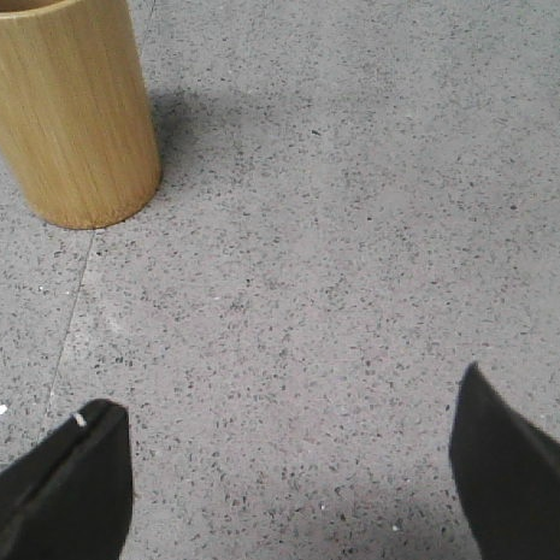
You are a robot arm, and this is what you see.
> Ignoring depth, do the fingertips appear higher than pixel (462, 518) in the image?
Yes
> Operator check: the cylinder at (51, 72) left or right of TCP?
Left
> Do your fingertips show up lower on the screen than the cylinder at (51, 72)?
Yes
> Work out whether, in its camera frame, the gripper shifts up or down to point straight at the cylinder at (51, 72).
Up
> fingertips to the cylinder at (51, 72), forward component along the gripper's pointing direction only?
Roughly 163 millimeters
